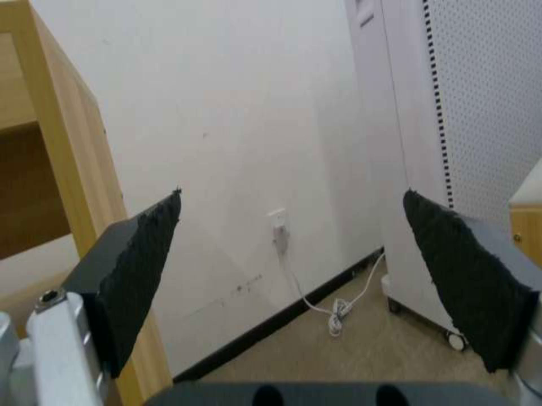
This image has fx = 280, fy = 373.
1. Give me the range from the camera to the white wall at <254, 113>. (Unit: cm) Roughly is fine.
112 centimeters
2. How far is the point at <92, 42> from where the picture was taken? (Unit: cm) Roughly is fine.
89 centimeters
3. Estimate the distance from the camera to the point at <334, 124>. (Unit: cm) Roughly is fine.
127 centimeters
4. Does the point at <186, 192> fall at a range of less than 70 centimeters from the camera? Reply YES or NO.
NO
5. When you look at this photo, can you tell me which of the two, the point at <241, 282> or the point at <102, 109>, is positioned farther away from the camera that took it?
The point at <241, 282>
